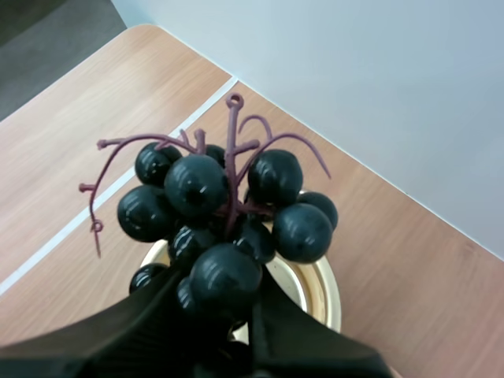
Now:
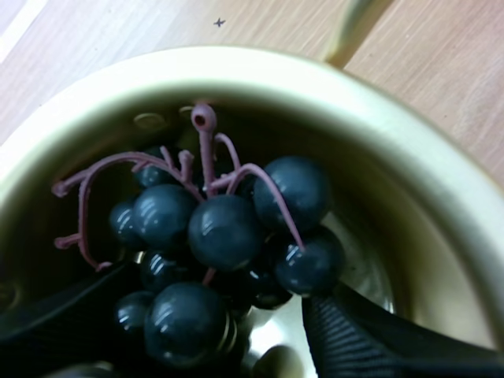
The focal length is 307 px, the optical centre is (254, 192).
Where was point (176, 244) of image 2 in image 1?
on the gripper
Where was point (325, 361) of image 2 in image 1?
on the gripper
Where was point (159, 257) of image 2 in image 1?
on the gripper
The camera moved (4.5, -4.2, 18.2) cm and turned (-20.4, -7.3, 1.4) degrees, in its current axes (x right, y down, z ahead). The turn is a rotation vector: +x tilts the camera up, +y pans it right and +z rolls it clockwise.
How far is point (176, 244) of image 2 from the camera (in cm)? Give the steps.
Same point in image 1: it moves with the camera, so can't triangulate
Depth ≈ 8.9 cm
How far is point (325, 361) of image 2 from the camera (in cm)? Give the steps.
Same point in image 1: it moves with the camera, so can't triangulate
Depth ≈ 8.7 cm
